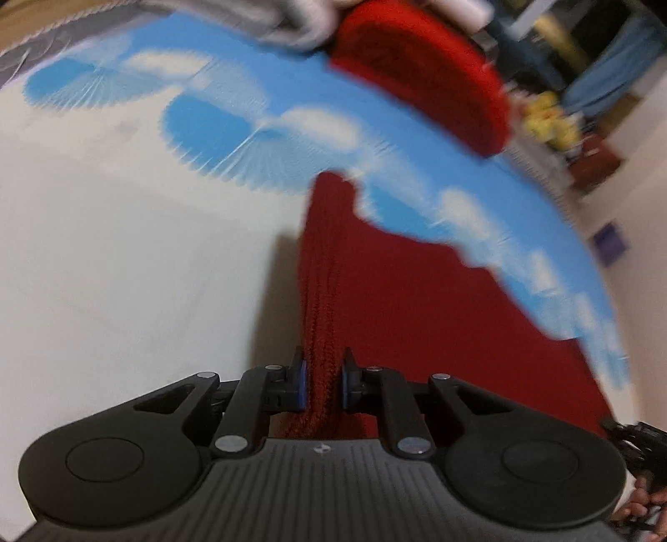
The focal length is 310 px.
which one closer to camera, the spot @ (x=421, y=71) or the spot at (x=402, y=26)?
It's the spot at (x=402, y=26).
Between the spot at (x=402, y=26) and the spot at (x=132, y=194), what's the distance?
That's roughly 65cm.
distance from the spot at (x=500, y=64) to the spot @ (x=421, y=71)?
Just about 37cm.
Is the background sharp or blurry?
Blurry
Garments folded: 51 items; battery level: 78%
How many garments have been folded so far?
So far, 51 items have been folded.
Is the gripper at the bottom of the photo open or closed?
Closed on dark red fabric
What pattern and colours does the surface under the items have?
White and blue with fan-like shapes
I'd like the distance from the camera to the spot at (x=279, y=26).
It's roughly 53cm from the lens.
